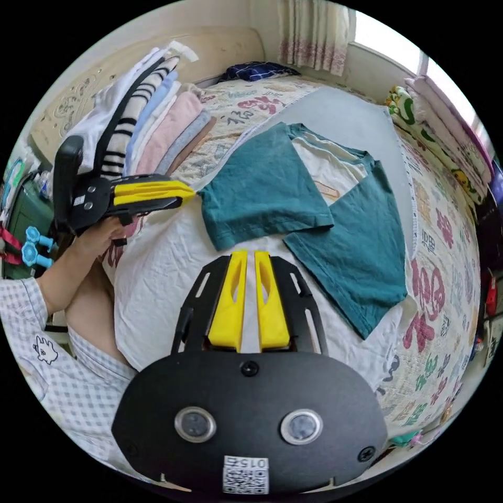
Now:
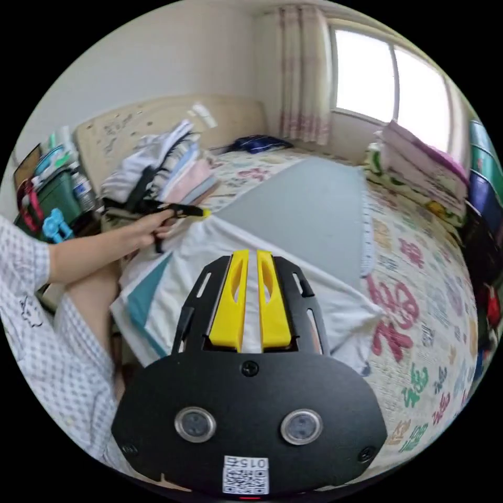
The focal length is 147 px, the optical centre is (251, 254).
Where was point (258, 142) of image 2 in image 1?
[256, 69]
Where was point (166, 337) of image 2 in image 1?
hidden
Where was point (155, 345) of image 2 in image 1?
hidden
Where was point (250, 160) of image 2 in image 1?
[251, 88]
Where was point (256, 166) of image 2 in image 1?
[261, 94]
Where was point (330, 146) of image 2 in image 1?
[346, 79]
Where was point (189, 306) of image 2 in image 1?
on the gripper
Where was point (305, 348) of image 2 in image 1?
on the gripper
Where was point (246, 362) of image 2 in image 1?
on the gripper
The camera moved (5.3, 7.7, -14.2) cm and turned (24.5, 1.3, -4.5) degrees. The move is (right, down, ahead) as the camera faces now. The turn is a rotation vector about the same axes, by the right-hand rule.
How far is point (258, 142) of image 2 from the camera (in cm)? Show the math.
In image 1: (256, 69)
Lens distortion: too large to triangulate
Depth by eye: about 130.8 cm
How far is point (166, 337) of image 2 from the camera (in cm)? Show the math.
In image 1: hidden, so can't triangulate
Depth by eye: about 25.2 cm
